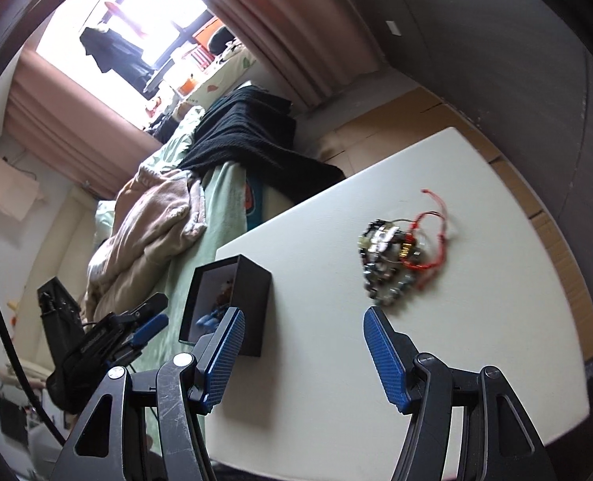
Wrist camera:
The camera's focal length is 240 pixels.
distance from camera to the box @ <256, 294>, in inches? That's 10.9 in.
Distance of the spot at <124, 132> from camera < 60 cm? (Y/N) N
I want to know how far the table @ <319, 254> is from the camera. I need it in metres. It's 0.279 m away.
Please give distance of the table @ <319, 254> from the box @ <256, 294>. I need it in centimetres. Looks like 8.7 cm.
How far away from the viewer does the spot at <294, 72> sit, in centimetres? Depth: 115.3 cm.
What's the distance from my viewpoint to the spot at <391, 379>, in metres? Roughly 0.073 m from the viewpoint.
